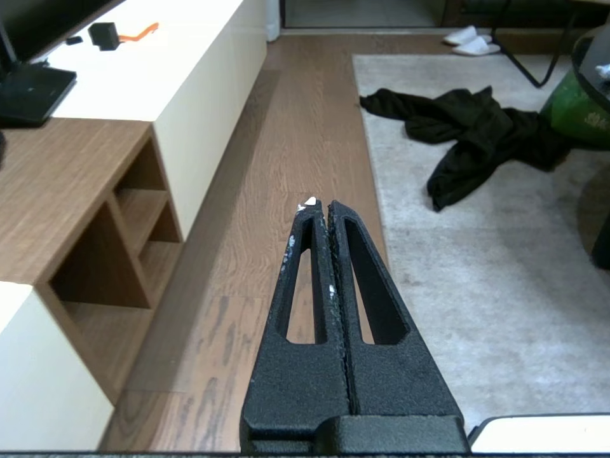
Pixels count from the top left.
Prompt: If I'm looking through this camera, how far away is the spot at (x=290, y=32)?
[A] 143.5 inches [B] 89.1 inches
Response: [B] 89.1 inches

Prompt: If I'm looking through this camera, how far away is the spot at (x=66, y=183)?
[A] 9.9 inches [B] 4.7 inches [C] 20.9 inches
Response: [C] 20.9 inches

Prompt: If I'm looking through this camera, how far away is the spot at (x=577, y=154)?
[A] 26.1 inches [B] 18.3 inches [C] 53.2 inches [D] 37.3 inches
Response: [C] 53.2 inches

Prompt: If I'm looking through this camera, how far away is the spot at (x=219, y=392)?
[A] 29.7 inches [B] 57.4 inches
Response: [A] 29.7 inches

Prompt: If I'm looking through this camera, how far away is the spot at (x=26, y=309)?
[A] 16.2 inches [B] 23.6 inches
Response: [A] 16.2 inches

